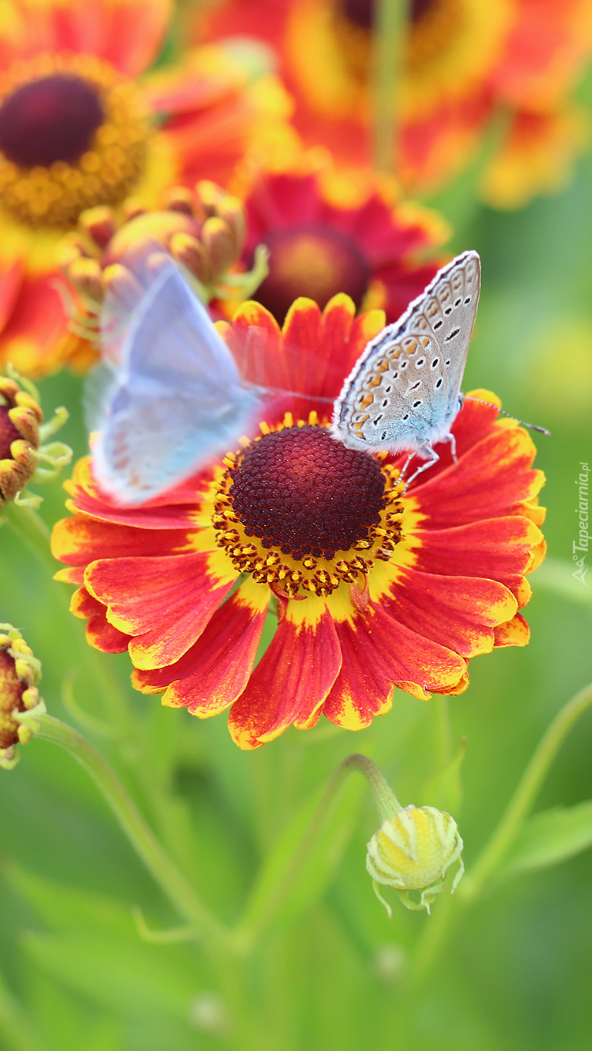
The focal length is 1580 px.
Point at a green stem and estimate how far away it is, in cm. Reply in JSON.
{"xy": [135, 829], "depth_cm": 16.3}
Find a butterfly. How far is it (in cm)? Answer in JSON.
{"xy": [161, 385], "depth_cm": 16.6}
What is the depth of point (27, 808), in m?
0.242
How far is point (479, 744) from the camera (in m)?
0.236
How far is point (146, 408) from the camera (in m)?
0.166
